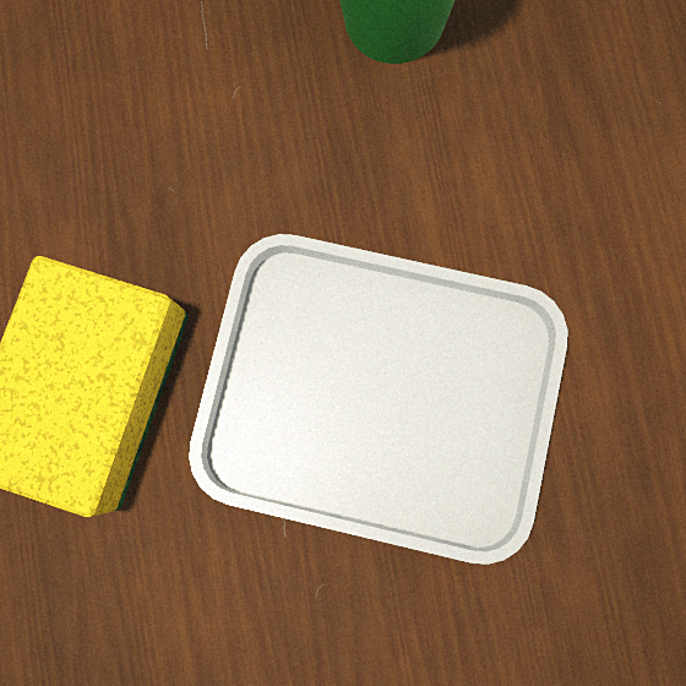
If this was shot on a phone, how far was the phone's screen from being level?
9°.
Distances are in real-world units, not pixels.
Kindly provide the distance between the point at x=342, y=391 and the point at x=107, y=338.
11 cm.
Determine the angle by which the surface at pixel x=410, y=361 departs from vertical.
90°.
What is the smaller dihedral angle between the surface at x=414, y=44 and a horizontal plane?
84°.
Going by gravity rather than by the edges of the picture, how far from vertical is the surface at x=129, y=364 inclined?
90°.
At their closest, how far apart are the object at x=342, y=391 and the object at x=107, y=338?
2 cm.
